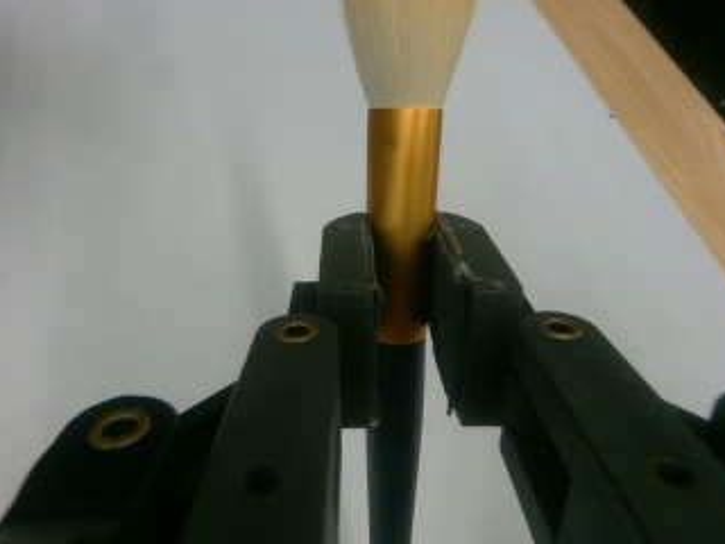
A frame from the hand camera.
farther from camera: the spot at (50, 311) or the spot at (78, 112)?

The spot at (78, 112).

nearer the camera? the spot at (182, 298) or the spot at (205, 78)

The spot at (182, 298).

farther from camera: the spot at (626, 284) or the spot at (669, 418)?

The spot at (626, 284).

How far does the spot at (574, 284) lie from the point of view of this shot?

About 23.9 cm.

